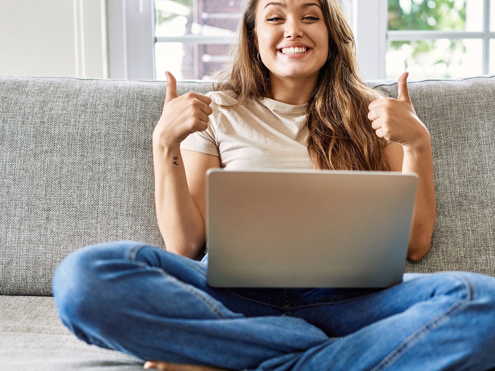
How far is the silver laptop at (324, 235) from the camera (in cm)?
83.7
